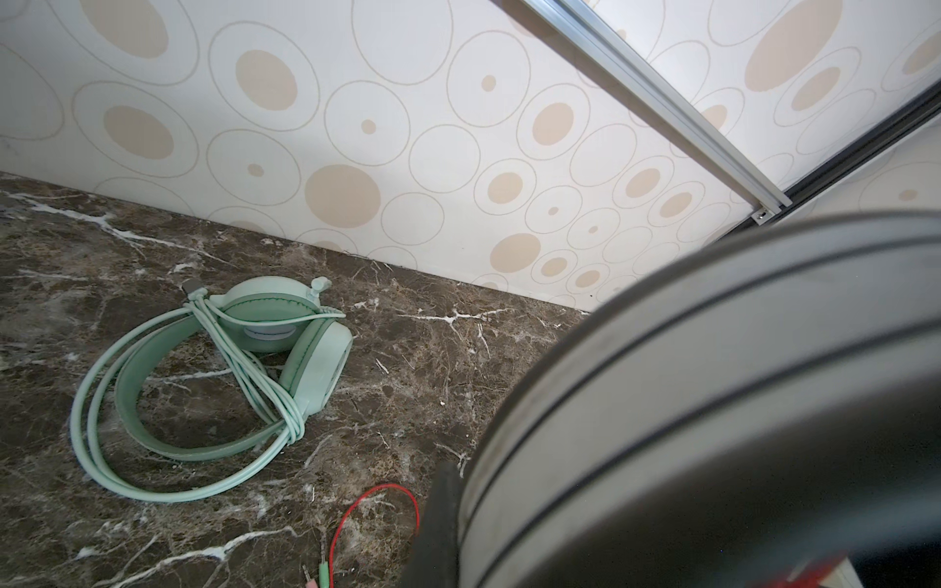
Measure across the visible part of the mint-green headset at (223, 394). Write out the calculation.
Physical span ≈ 17.6 cm
Edges: (156, 317), (276, 454)
Span in pixels = sqrt((276 - 156)^2 + (454 - 317)^2) = 182 px
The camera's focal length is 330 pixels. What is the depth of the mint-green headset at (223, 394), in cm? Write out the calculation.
Distance = focal length * physical span / span in pixels = 330 * 17.6 / 182 = 31.9 cm
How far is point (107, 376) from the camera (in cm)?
30.8
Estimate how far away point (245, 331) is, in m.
0.35
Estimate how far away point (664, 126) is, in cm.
49.5
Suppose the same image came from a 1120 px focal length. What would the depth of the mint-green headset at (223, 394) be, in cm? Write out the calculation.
Distance = focal length * physical span / span in pixels = 1120 * 17.6 / 182 = 108.3 cm
